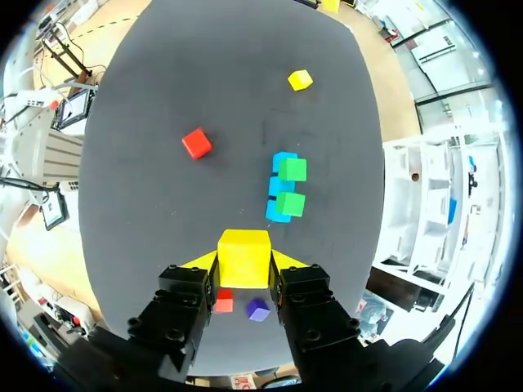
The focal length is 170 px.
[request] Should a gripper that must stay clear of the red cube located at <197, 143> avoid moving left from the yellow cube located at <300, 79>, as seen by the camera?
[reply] Yes
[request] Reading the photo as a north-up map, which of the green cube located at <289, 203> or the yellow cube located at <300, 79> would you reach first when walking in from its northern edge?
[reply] The yellow cube
